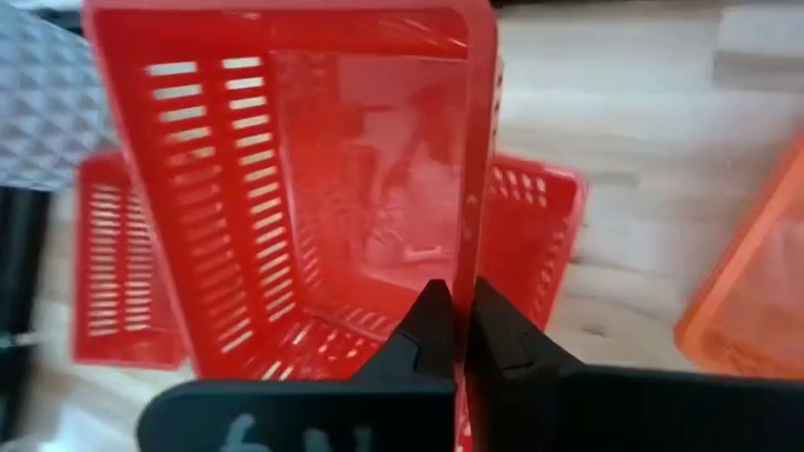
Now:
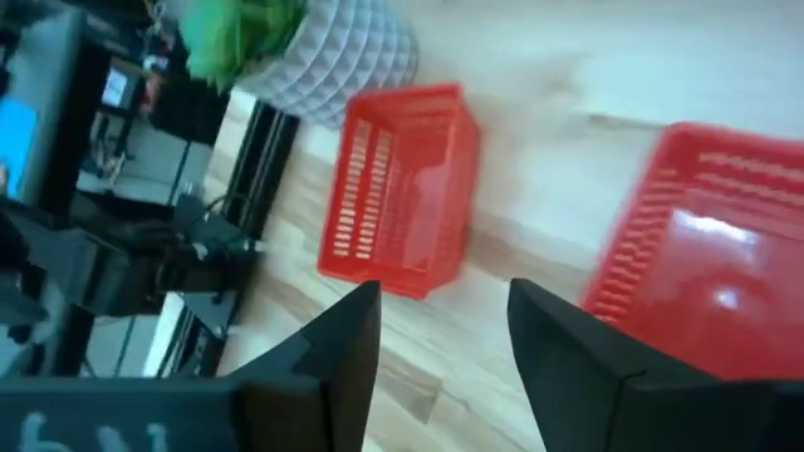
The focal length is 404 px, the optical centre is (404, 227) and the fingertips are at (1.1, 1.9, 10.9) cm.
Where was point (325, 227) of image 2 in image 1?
[77, 309]
